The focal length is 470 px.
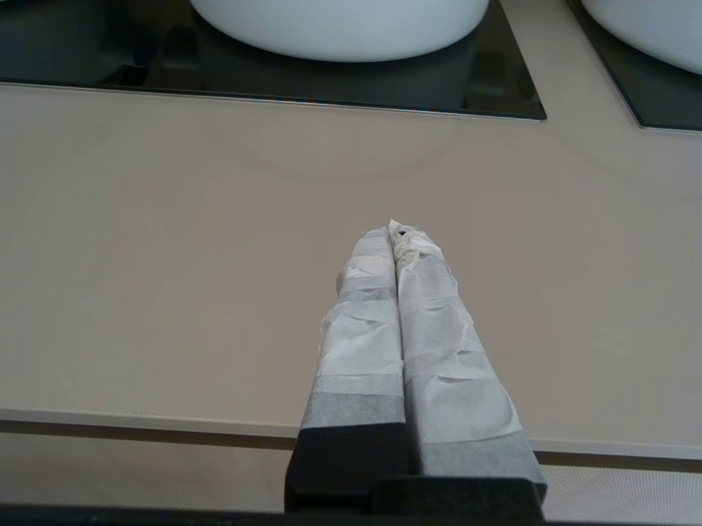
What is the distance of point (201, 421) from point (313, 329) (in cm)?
7.2

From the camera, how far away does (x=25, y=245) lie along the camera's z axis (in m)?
0.285

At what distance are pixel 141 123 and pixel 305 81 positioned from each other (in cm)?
13.9

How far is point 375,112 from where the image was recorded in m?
0.385

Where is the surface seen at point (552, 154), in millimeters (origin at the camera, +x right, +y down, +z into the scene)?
(157, -84, 362)

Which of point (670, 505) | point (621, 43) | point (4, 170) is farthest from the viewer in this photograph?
point (621, 43)

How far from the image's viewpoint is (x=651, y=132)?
15.22 inches

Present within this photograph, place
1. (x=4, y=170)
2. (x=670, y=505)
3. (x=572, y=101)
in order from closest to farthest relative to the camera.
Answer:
(x=670, y=505) → (x=4, y=170) → (x=572, y=101)

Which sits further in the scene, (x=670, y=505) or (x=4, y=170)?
(x=4, y=170)

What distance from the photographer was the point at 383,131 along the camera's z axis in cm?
36.9

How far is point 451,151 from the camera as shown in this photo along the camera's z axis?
359 mm

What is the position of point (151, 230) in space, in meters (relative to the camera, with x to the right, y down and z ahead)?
(-0.126, -0.021, 0.297)

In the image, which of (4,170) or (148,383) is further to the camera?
(4,170)

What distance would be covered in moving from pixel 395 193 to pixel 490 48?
231 millimetres

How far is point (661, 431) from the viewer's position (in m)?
0.230

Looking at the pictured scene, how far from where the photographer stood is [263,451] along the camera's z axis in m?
0.224

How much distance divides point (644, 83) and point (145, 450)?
0.496 metres

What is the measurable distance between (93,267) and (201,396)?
0.363 feet

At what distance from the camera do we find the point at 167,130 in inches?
14.14

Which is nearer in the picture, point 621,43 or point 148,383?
point 148,383

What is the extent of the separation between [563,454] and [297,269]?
0.564 ft

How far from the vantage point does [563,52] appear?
1.513 ft

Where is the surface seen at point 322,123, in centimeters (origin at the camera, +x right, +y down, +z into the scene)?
(-2.3, -11.0, 37.2)
